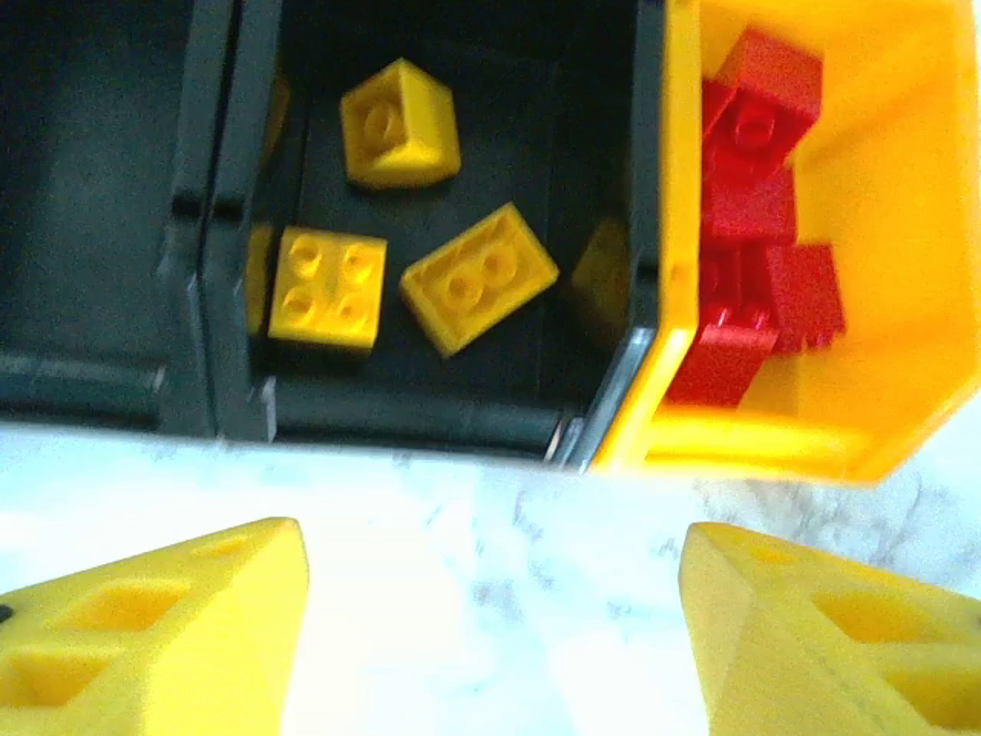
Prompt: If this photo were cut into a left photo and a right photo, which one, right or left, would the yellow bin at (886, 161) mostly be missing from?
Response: Left

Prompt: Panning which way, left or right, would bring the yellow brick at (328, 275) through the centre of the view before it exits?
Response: Left

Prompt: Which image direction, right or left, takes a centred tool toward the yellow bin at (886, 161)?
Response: Right

